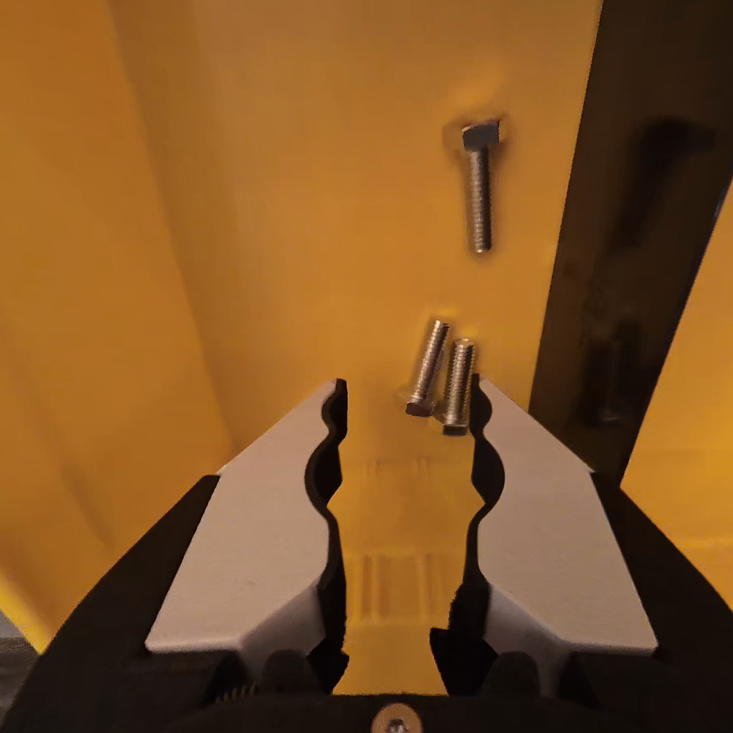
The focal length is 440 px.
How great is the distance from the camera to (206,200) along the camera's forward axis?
0.513ft

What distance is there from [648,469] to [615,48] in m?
0.157

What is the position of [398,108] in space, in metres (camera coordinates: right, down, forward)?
(0.011, -0.074, 0.142)

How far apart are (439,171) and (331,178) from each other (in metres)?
0.034

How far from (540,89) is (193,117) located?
102 millimetres

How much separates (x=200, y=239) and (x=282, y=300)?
0.032 meters

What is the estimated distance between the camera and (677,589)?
61 millimetres

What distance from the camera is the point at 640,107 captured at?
106mm

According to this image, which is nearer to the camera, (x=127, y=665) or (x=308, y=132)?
(x=127, y=665)

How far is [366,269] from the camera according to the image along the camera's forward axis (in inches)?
6.43

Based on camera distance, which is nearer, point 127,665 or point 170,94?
point 127,665

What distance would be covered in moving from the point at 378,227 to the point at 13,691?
8.159 ft

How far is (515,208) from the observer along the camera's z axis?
15.1 centimetres

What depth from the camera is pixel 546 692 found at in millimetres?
59

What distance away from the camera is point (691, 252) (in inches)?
3.31

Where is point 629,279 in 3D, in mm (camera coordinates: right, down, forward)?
(66, -21, 107)

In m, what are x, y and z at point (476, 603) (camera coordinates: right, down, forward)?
(0.018, 0.039, 0.067)

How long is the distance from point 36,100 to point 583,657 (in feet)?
0.473

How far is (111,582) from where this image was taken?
73 millimetres

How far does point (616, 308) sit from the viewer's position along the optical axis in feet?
0.371
